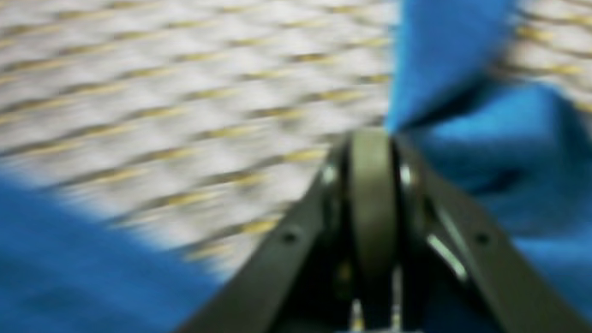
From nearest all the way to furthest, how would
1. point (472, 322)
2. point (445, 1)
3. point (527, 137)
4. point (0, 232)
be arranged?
point (472, 322) → point (527, 137) → point (0, 232) → point (445, 1)

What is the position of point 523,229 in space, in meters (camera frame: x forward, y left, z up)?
(0.168, -0.088, -0.024)

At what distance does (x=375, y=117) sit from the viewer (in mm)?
227

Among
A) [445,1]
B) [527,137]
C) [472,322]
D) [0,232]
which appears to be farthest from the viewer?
[445,1]

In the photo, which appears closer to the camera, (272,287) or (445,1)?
(272,287)

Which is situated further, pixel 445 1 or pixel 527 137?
pixel 445 1

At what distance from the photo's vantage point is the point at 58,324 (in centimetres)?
20.0

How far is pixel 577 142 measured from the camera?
0.633 feet

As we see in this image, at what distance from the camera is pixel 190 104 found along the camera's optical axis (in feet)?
0.826

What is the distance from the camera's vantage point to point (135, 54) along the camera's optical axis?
0.277 meters

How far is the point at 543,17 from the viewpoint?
0.240 m

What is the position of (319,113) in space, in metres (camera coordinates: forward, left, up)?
(0.234, -0.012, 0.026)

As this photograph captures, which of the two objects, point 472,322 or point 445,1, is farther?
point 445,1

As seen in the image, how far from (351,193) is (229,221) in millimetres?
123

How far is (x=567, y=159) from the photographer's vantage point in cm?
18.6

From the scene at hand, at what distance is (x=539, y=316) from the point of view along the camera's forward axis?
0.059 metres

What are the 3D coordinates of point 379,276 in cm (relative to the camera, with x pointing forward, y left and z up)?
(9.5, -1.7, -2.3)

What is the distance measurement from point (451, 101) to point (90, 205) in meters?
0.174

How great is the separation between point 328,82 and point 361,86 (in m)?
0.017

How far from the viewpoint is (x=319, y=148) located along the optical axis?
0.224m

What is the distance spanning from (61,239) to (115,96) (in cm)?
8.0

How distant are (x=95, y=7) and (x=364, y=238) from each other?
263 mm

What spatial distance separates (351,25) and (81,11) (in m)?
0.155
